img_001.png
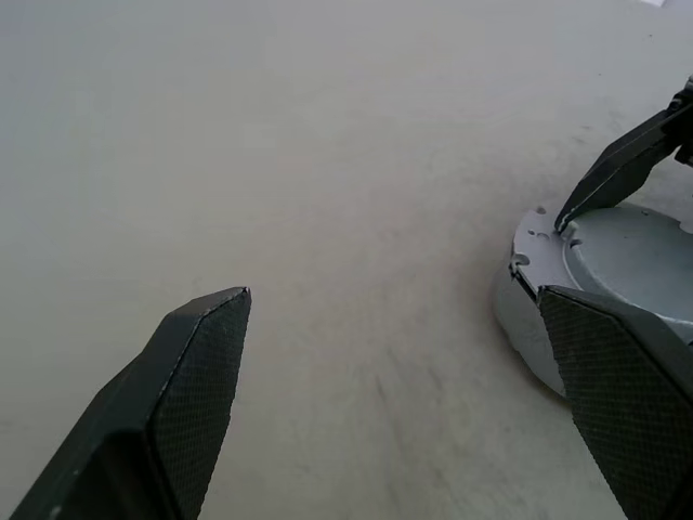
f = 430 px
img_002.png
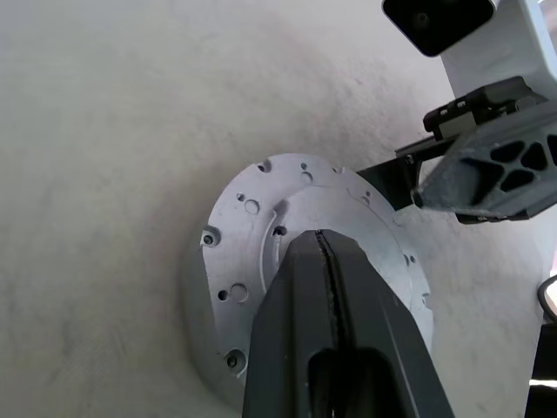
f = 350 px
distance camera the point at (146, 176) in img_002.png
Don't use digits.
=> one hundred twenty-two millimetres
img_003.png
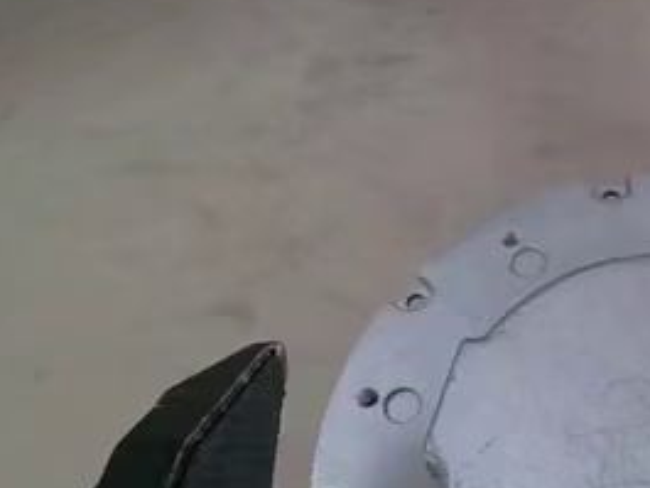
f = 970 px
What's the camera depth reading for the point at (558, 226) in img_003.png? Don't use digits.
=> one hundred thirty millimetres
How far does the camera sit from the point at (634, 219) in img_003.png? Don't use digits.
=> one hundred twenty-six millimetres
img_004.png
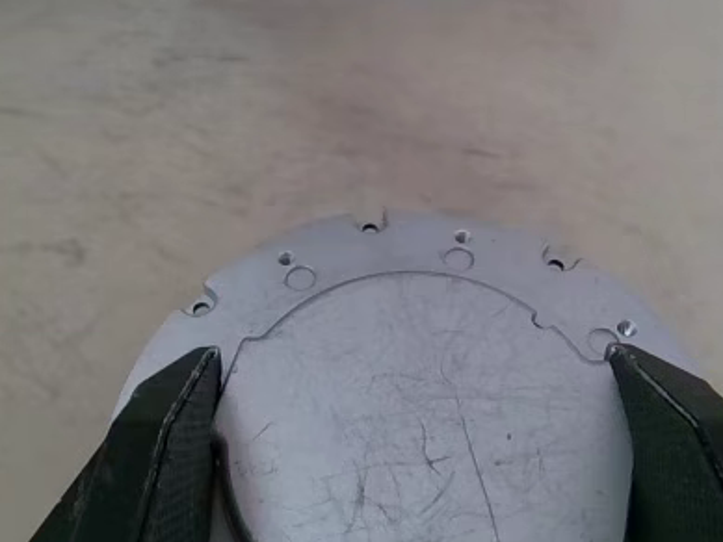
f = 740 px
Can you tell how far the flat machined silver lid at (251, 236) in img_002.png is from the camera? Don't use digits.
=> one hundred seven millimetres
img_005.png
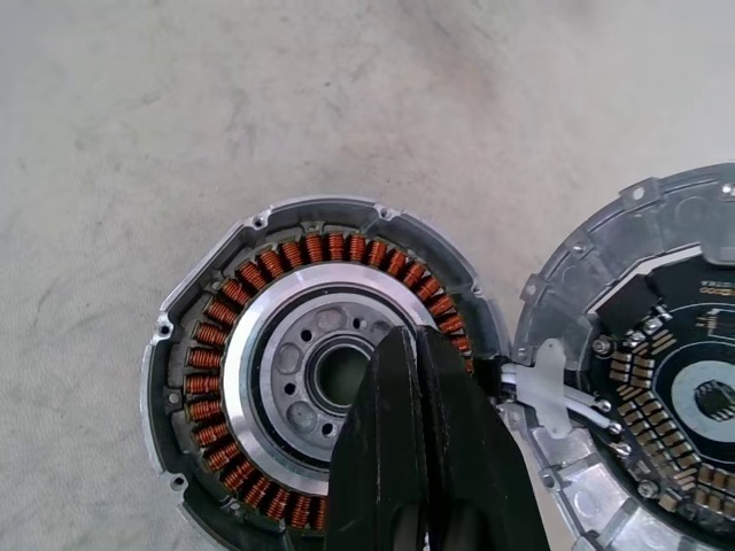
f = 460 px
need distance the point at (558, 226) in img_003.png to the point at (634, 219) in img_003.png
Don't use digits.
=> ten millimetres
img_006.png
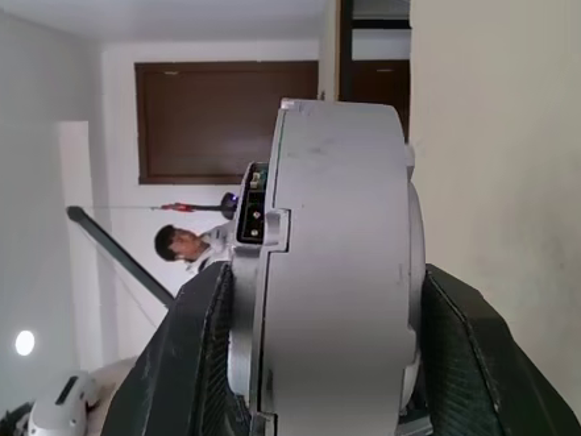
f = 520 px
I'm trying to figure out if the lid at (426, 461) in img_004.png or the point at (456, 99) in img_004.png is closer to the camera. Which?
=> the lid at (426, 461) in img_004.png
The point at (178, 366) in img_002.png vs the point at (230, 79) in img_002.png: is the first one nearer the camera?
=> yes
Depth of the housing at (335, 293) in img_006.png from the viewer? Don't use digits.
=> eighty-six millimetres
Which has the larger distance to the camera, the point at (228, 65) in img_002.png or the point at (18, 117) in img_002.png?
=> the point at (228, 65) in img_002.png
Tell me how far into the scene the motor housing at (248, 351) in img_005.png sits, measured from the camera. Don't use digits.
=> one hundred millimetres
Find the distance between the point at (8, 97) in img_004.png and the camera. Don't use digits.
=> one hundred seventy-six millimetres
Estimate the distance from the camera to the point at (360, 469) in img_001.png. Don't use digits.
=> one hundred thirty-one millimetres
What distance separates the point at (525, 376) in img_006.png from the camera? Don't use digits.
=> seventy-three millimetres
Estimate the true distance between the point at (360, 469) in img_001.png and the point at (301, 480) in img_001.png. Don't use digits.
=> eighteen millimetres
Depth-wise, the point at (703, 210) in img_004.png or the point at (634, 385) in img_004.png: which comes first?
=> the point at (634, 385) in img_004.png
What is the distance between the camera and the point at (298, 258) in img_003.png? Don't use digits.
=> one hundred eighty-four millimetres
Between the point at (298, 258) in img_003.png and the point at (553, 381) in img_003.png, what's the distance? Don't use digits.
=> seventy-eight millimetres
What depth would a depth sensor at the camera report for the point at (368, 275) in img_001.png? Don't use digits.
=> one hundred eighty-seven millimetres
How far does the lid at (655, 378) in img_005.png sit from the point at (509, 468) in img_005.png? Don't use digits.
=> forty-three millimetres
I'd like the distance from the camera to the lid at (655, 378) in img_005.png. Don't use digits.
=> eighty-four millimetres
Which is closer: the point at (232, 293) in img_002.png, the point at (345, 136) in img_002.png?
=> the point at (232, 293) in img_002.png
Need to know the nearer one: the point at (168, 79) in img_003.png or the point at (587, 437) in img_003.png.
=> the point at (587, 437) in img_003.png
